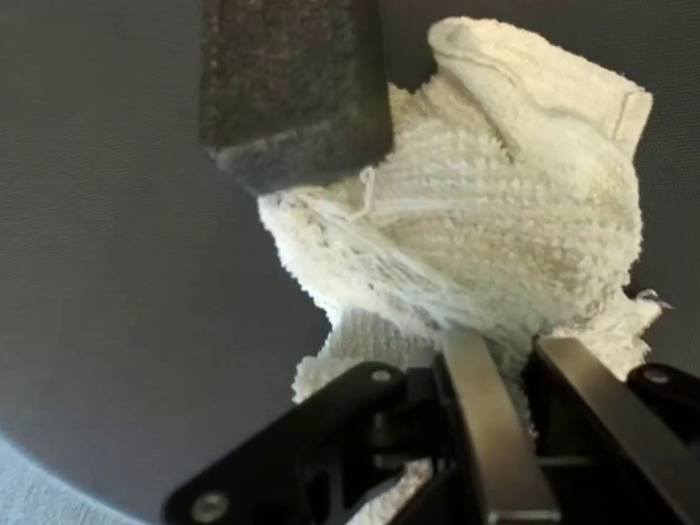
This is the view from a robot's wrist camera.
Calculate the distance from point (80, 176) to the whiteboard eraser at (294, 95).
A) 10 centimetres
B) 24 centimetres
C) 15 centimetres
=> C) 15 centimetres
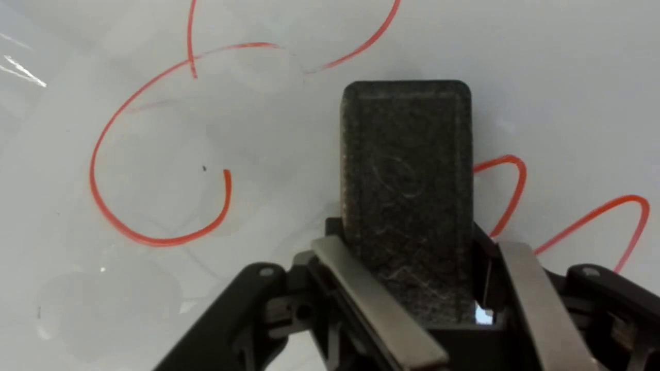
Calculate the distance from the whiteboard eraser at (408, 149) to point (443, 103). Round it.
=> 2 centimetres
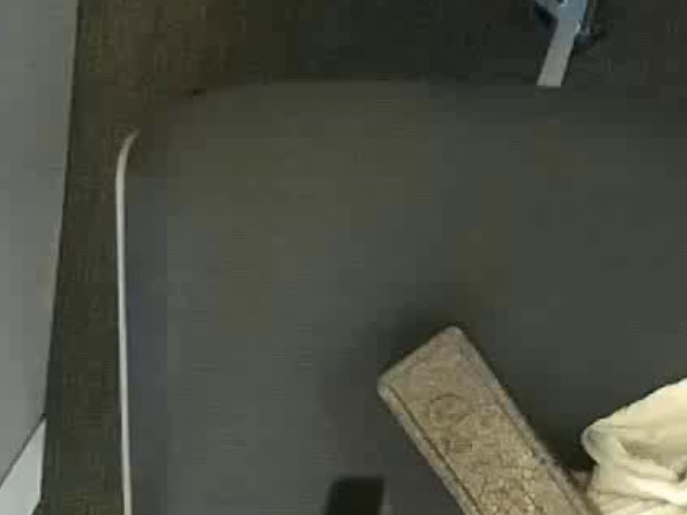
Calculate the distance from point (135, 191) to the seat eraser at (497, 455).
A) 79 centimetres
B) 41 centimetres
C) 22 centimetres
=> C) 22 centimetres
